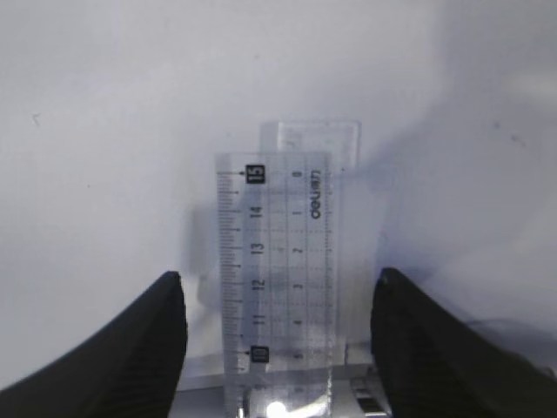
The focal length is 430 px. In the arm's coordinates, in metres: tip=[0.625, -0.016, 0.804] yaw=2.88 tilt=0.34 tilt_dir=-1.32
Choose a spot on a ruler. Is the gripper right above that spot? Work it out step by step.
Ruler: at (278, 260)
Where the gripper would land: (276, 282)
Gap right in the image ≈ 0.001 m
Gap up in the image ≈ 0.008 m
Image right, in the arm's axes = (cos(yaw), sin(yaw)) = (cos(2.88), sin(2.88)) = (-0.966, 0.259)
Image up, in the arm's axes = (-sin(yaw), cos(yaw)) = (-0.259, -0.966)
Move = gap right × image right + gap up × image up = 0.001 × (-0.966, 0.259) + 0.008 × (-0.259, -0.966) = (-0.003, -0.007) m
Goal = tip + move = (0.625, -0.016) + (-0.003, -0.007) = (0.622, -0.023) m
Length of the move = √((-0.003)² + (-0.007)²) = 0.008 m
Lined up (within 0.02 m)? 0.008 < 0.02, so yes
